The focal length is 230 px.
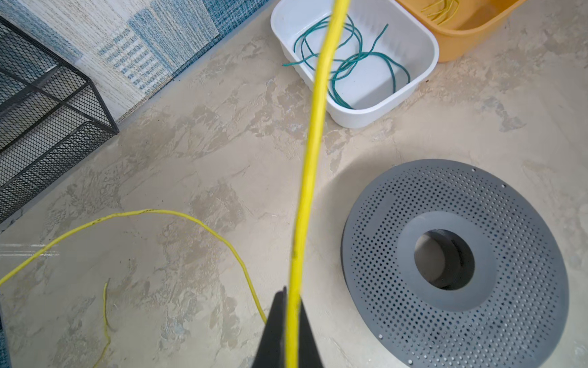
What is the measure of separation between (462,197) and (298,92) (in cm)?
27.8

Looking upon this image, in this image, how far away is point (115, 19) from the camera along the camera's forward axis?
0.354m

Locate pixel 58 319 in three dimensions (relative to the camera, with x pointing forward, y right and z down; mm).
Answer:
(357, -374, 202)

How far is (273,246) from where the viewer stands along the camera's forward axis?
1.081 feet

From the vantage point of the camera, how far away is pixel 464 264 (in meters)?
0.248

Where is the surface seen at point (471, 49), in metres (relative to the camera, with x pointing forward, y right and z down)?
(0.358, 0.283, -0.199)

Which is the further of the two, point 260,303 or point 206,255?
point 206,255

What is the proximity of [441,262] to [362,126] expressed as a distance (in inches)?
7.73

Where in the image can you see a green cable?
[344,66]

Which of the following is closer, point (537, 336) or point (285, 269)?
point (537, 336)

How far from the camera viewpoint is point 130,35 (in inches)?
14.99

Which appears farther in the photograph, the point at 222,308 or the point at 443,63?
the point at 443,63

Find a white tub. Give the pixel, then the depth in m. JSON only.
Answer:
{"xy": [374, 113], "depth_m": 0.298}

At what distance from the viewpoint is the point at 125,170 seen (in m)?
0.411

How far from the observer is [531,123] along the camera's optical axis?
31.5 cm

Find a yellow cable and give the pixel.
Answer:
(310,155)

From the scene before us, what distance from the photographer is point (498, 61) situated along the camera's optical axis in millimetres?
345

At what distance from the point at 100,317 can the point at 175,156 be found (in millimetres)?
257

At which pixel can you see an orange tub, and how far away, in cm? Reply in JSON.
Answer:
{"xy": [468, 41], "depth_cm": 31.2}

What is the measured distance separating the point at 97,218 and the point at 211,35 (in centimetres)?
39.8

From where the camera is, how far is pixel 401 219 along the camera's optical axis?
25.0 centimetres
